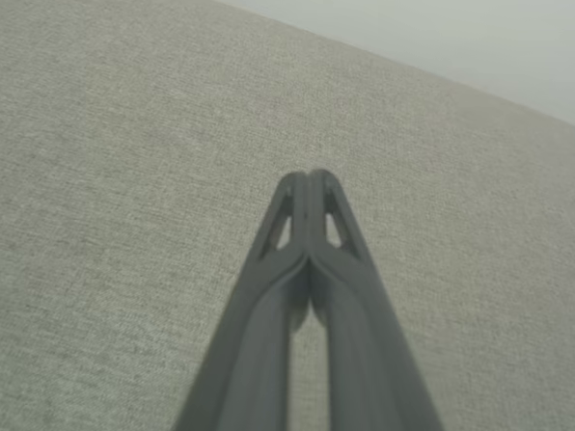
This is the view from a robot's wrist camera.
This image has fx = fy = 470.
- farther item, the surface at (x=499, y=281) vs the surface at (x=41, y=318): The surface at (x=499, y=281).
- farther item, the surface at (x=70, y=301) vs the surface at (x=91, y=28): The surface at (x=91, y=28).
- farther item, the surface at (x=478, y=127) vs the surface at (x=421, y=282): The surface at (x=478, y=127).
